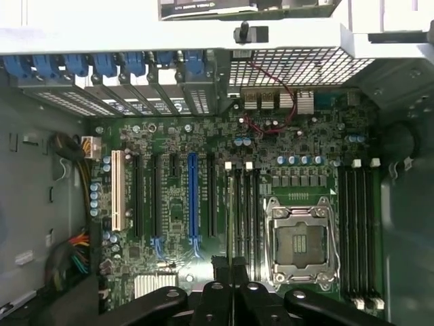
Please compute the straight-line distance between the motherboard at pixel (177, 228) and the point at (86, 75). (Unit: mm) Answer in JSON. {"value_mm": 177}
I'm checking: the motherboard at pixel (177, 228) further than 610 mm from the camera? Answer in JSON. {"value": false}
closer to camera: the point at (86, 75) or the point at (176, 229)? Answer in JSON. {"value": "point at (86, 75)"}
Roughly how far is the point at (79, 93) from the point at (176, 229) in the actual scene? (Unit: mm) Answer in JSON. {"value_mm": 166}
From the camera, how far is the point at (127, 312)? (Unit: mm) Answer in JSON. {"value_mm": 86}
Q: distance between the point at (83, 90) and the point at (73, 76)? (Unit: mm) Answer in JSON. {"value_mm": 15}
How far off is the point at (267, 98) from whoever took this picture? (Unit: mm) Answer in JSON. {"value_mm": 283}
